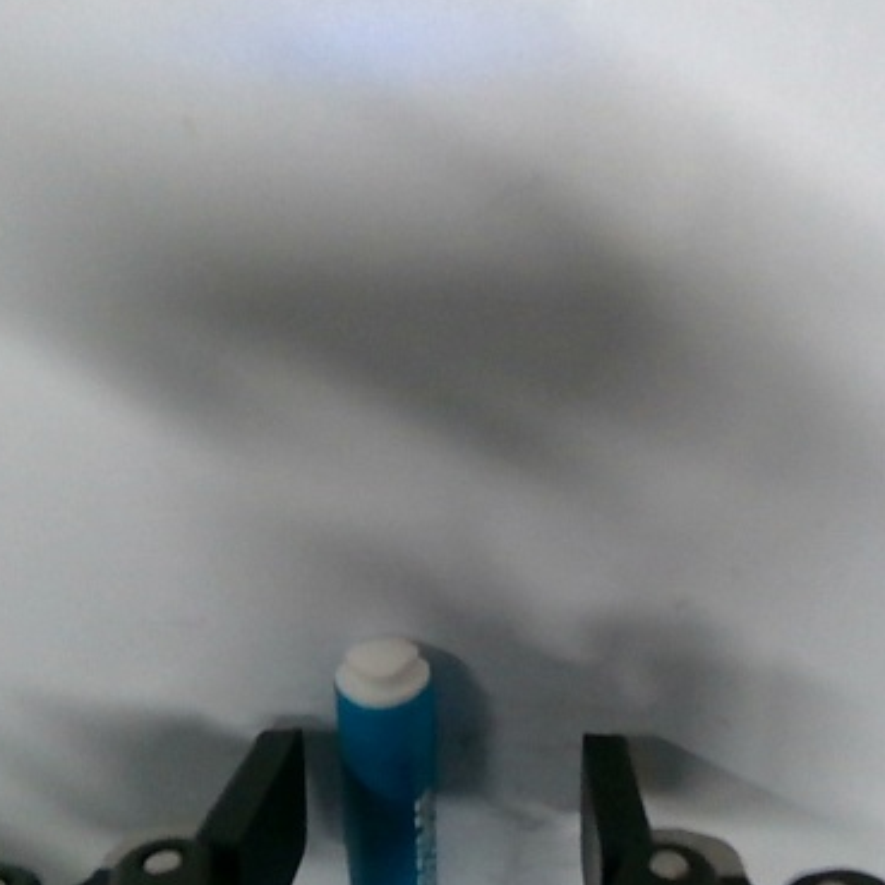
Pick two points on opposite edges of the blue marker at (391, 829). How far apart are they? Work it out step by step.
Actual size ≈ 1.5 cm
Edge pixels: (345, 830), (436, 829)
Size in pixels = √((436 − 345)² + (830 − 829)²) = 91 px
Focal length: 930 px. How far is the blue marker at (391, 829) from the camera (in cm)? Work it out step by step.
Distance = focal length × actual size ÷ size in pixels = 930 × 1.5 ÷ 91 = 15.3 cm
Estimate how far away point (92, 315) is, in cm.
13.9
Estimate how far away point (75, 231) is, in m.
0.135
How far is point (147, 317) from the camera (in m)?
0.139
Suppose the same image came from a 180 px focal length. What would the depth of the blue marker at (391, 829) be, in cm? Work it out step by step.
Distance = focal length × actual size ÷ size in pixels = 180 × 1.5 ÷ 91 = 3.0 cm
